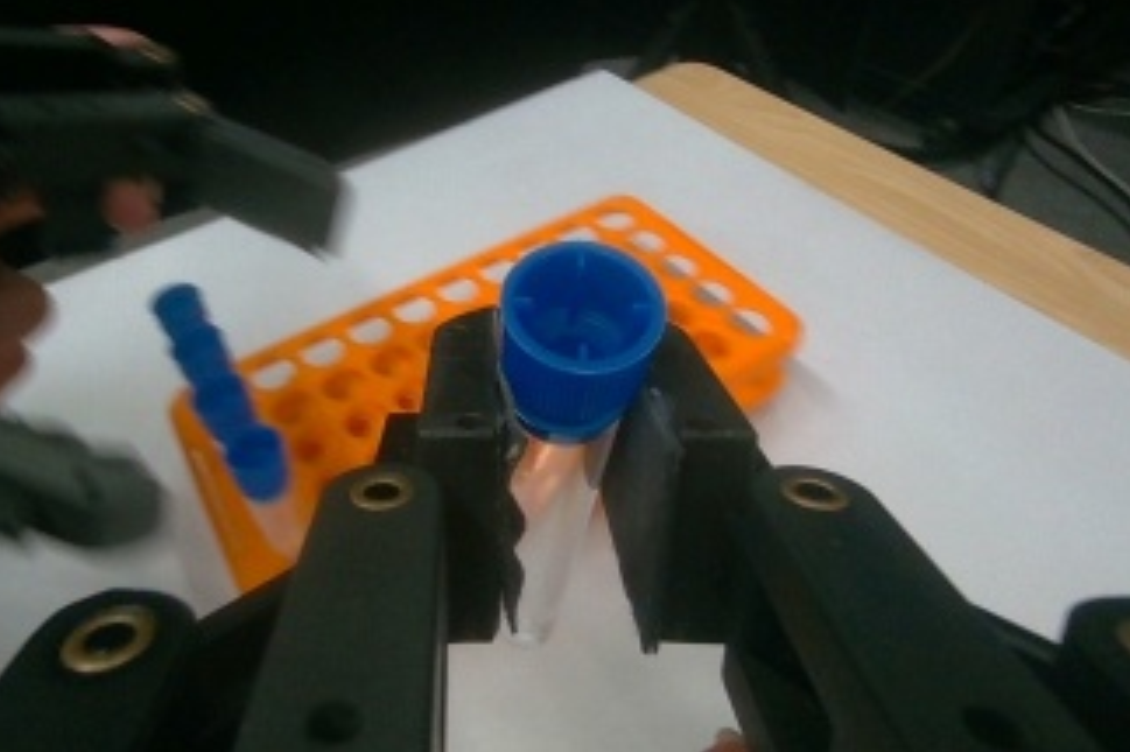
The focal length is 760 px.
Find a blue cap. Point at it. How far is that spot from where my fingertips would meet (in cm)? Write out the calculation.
Where the fingertips would meet: at (537, 379), depth ~ 11.2 cm
Blue cap: at (578, 295), depth ~ 8.5 cm
Ahead = object depth - fingertip depth = 8.5 - 11.2 = -2.7 cm
Right of the fingertips ~ 0.3 cm
Down from the fingertips ~ -1.1 cm
Total distance = sqrt(ahead**2 + right**2 + down**2) = sqrt((-2.7)**2 + 0.3**2 + (-1.1)**2) = 2.9 cm
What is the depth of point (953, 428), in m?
0.33
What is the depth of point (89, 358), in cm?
40.3
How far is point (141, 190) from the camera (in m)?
0.19
